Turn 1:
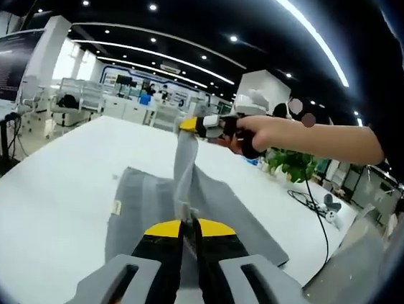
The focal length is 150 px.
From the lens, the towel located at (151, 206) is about 31 centimetres away.
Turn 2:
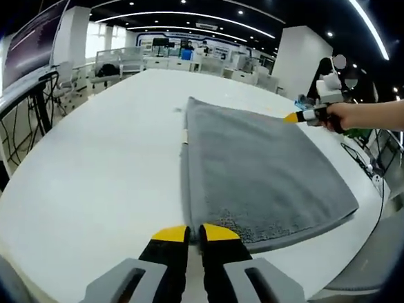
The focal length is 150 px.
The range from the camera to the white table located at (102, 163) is 16 centimetres.
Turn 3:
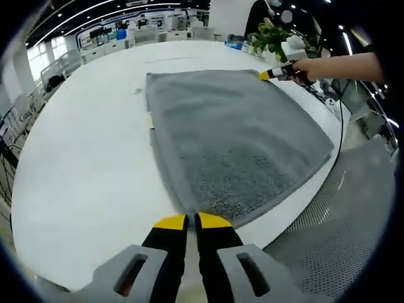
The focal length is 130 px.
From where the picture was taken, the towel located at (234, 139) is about 17 centimetres away.
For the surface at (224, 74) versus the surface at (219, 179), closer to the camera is the surface at (219, 179).
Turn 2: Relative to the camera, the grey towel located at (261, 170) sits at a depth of 19 centimetres.
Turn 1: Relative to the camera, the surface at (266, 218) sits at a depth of 43 centimetres.
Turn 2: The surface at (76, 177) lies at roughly 13 centimetres from the camera.
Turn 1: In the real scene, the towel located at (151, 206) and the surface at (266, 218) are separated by 35 centimetres, point to point.
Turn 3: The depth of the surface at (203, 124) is 19 centimetres.
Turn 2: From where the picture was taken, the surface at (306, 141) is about 34 centimetres away.
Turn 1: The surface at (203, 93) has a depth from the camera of 540 centimetres.
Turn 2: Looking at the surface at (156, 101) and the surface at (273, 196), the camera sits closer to the surface at (273, 196).
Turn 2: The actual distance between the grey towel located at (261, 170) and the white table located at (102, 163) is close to 22 centimetres.
